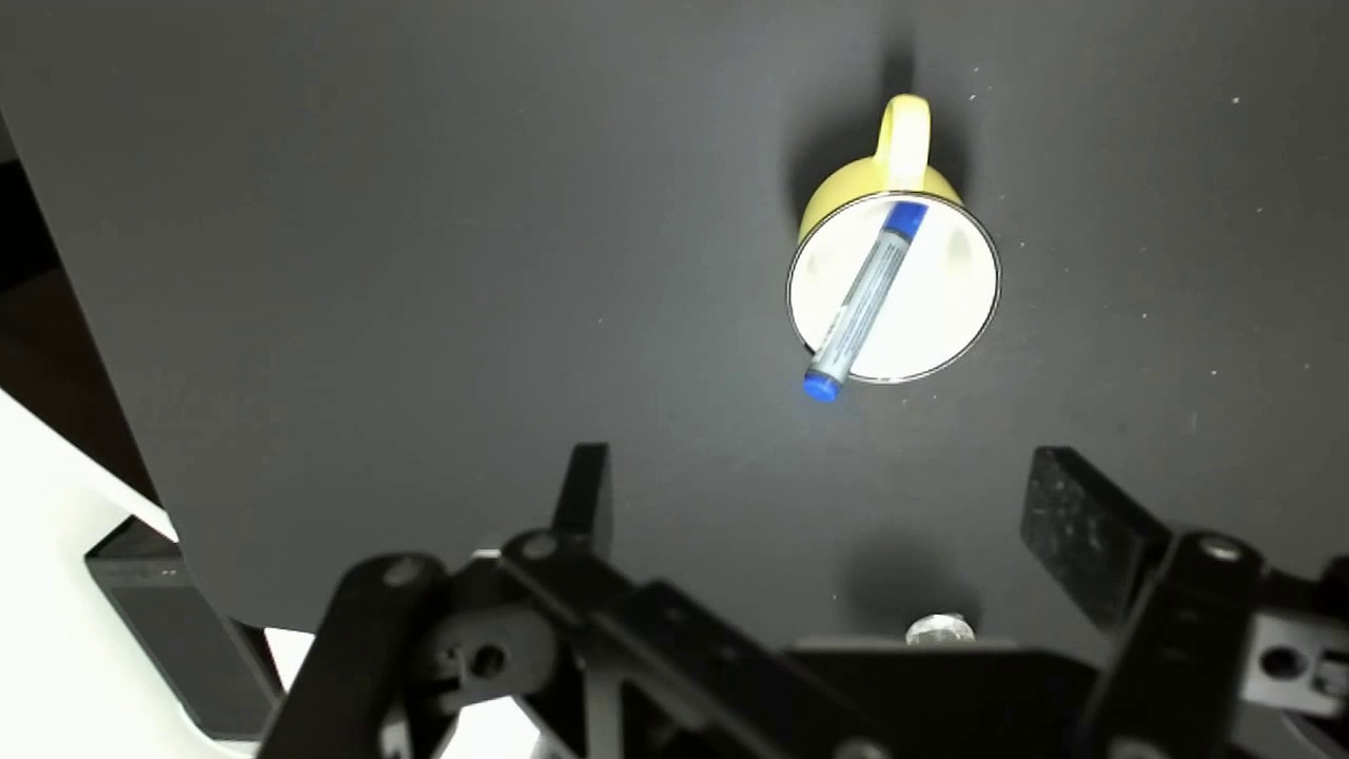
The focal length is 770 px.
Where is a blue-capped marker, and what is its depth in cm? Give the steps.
Position in the image: (831, 365)
Edge pixels: (814, 397), (915, 202)
Size in the image = sqrt((915 - 814)**2 + (397 - 202)**2) = 220 px
Real size ~ 10.0 cm
Distance = focal length * real size / size in the image = 770 * 10.0 / 220 = 35.0 cm
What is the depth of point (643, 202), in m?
0.445
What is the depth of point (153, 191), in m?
0.492
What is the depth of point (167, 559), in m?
1.119
